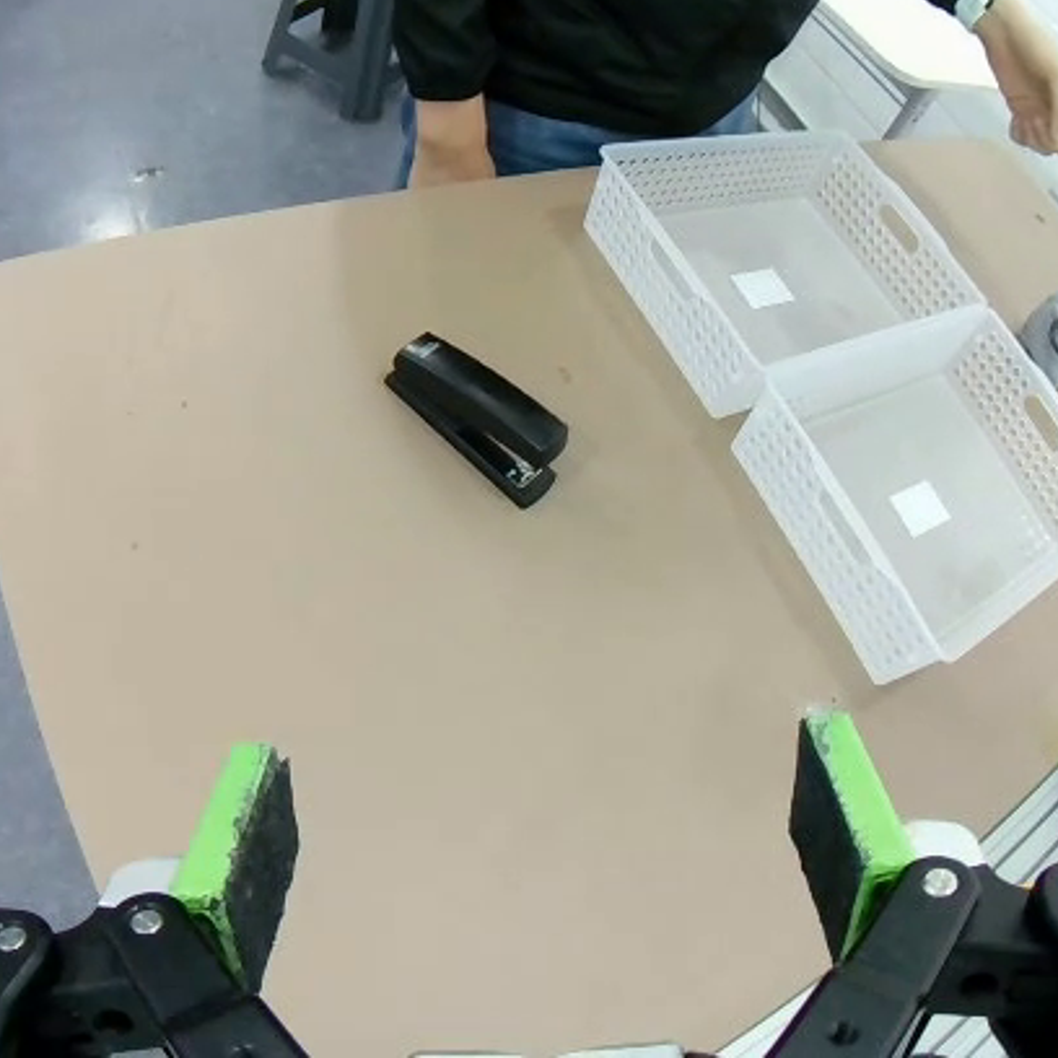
Physically, the black stapler is about 4.5 in in length.
The black stapler measures 2.1 in across.
The white basket located at x=766, y=247 and the black stapler located at x=493, y=423 are 14.2 in apart.
The black stapler has a depth from the camera of 21.1 in.
